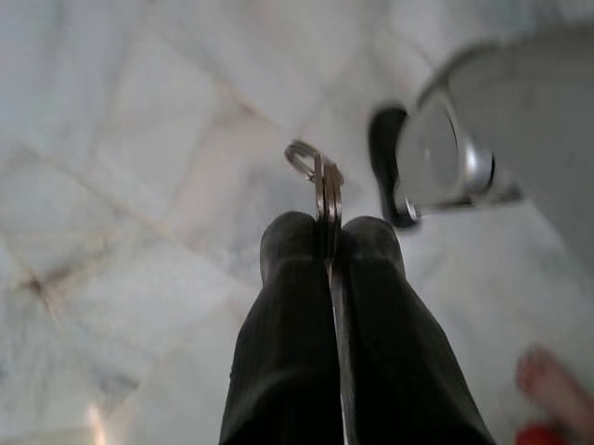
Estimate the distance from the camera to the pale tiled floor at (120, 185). The camera is 0.611 m from the pale tiled floor at (120, 185).
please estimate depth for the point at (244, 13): I'd estimate 0.529 m.
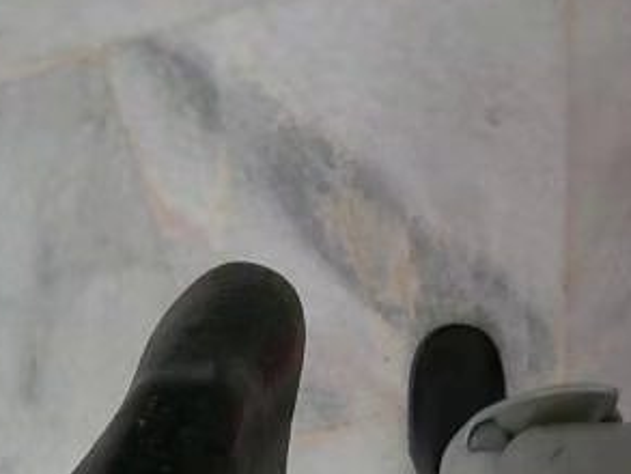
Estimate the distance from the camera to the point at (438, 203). The camera is 0.666 m from the point at (438, 203).
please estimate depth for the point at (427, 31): I'd estimate 0.677 m.
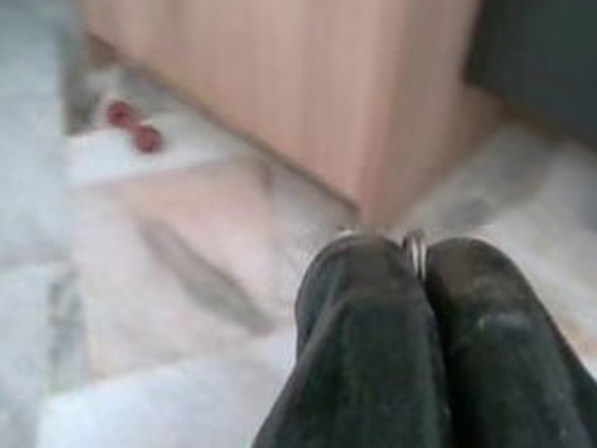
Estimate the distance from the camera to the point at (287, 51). The camera is 0.867 m from the point at (287, 51).
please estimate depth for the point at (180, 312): I'd estimate 0.942 m.
